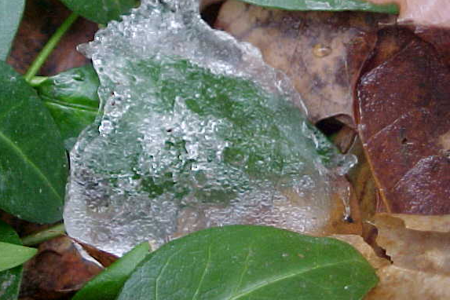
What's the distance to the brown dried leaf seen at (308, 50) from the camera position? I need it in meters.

0.157

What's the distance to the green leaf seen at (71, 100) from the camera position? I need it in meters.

0.157

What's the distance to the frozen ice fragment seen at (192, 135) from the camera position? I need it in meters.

0.153

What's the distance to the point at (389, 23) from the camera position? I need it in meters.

0.152

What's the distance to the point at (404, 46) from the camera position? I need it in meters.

0.152

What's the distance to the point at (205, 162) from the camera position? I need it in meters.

0.153

